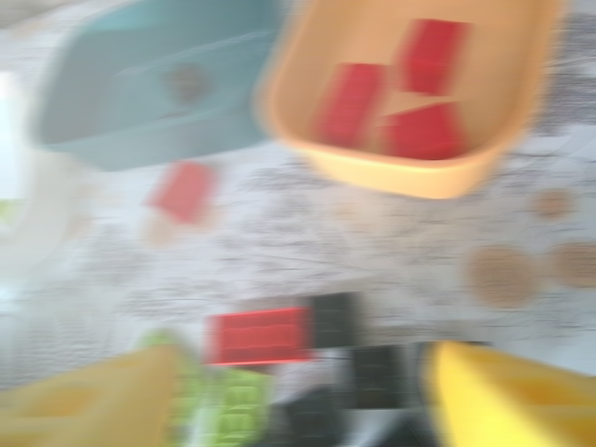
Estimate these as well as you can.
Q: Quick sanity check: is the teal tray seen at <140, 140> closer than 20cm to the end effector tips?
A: No
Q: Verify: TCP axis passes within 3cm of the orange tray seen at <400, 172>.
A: No
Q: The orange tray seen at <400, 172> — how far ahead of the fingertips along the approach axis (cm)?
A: 12.3
